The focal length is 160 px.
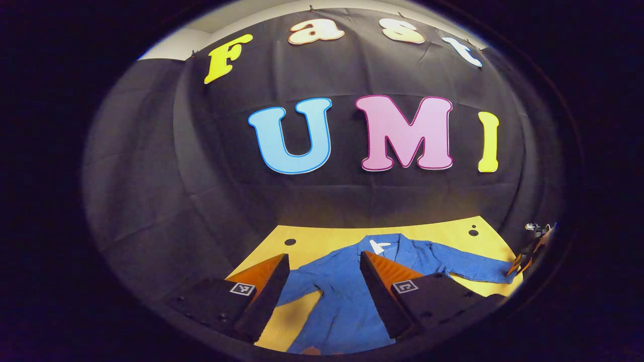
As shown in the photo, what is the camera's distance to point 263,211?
0.78 metres

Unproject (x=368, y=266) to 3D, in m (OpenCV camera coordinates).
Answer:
(0.039, 0.077, 0.116)

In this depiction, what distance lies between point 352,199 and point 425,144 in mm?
378

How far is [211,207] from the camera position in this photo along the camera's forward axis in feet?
2.31

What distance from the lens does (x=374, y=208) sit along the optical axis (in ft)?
2.11

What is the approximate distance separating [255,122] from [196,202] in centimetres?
54.6

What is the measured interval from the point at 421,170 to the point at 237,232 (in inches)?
39.38

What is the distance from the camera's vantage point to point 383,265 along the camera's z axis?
0.362 ft

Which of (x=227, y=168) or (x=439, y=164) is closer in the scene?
(x=439, y=164)

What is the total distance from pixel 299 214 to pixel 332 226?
6.64 inches

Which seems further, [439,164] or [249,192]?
[249,192]

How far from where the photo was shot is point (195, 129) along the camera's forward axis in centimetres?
60.7

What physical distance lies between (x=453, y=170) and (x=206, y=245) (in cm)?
123.6

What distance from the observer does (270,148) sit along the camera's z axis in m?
0.61

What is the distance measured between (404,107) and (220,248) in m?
1.16

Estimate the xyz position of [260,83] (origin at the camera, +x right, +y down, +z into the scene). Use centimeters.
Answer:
(-24.7, -46.7, 48.8)

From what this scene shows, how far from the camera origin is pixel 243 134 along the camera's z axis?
0.61 metres

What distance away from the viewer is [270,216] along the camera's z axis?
778 millimetres

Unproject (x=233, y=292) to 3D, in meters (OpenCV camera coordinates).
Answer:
(-0.050, 0.068, 0.060)

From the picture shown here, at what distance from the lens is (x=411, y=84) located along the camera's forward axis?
0.39 meters
